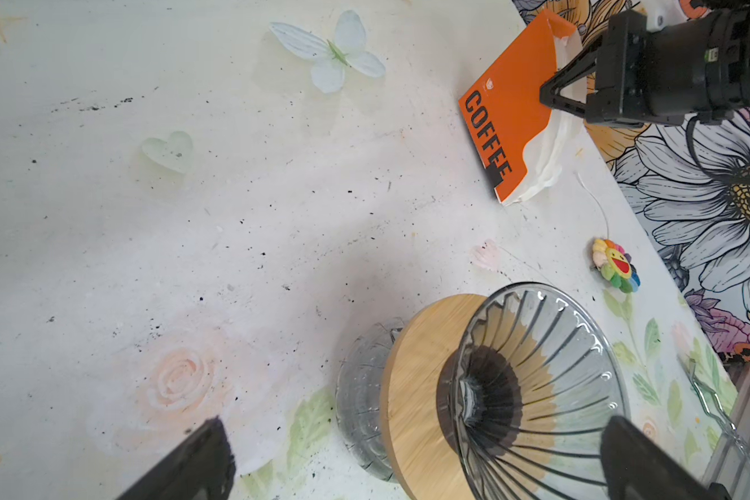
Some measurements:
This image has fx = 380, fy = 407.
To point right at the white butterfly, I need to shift 74 mm to the left and 59 mm up.
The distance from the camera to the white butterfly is 403 mm.
